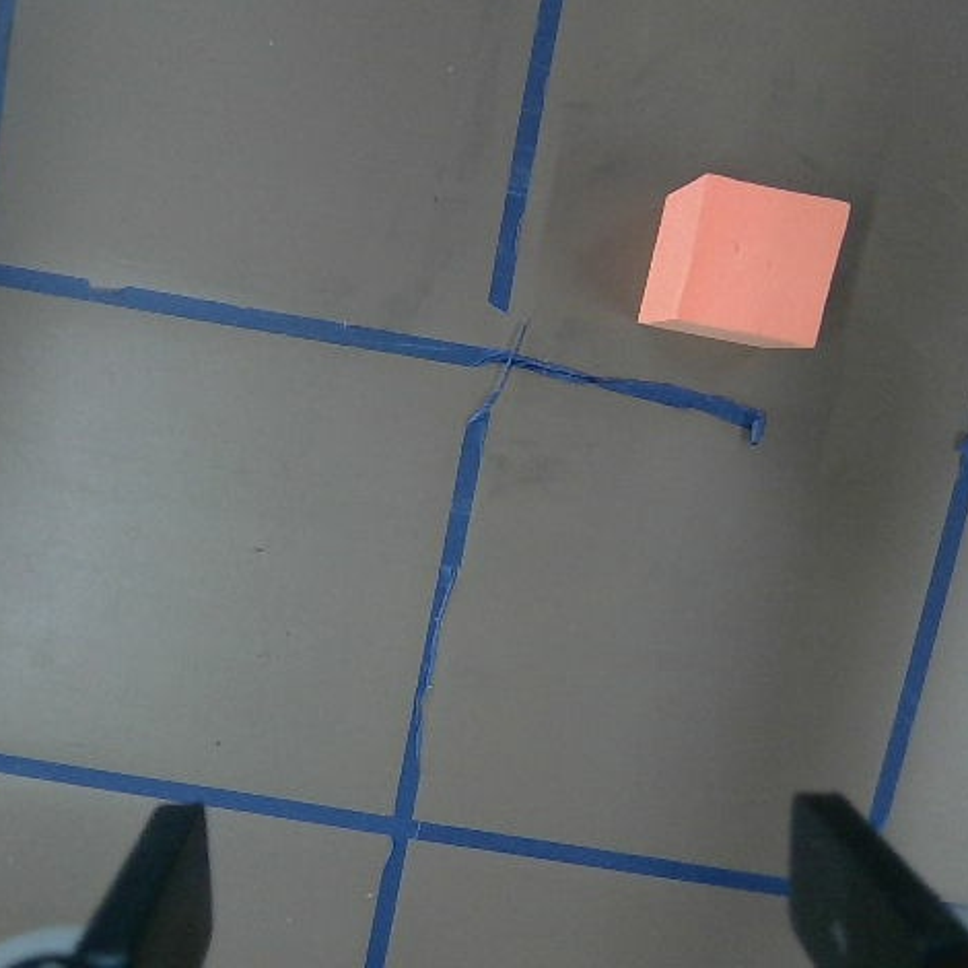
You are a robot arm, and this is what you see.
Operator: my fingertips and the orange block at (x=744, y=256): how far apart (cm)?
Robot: 29.5 centimeters
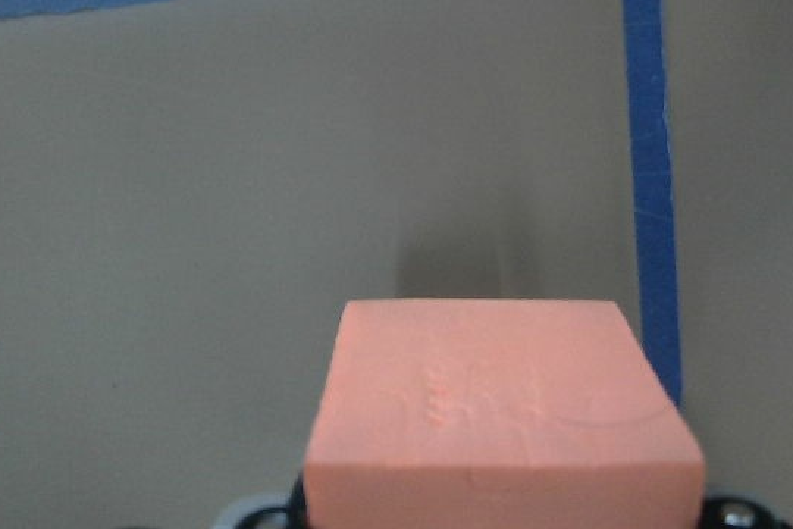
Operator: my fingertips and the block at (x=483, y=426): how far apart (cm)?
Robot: 4.8 centimeters
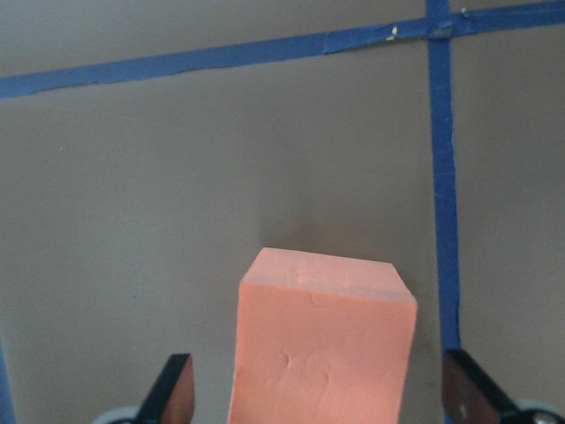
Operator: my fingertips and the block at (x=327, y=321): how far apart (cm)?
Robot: 2.9 centimeters
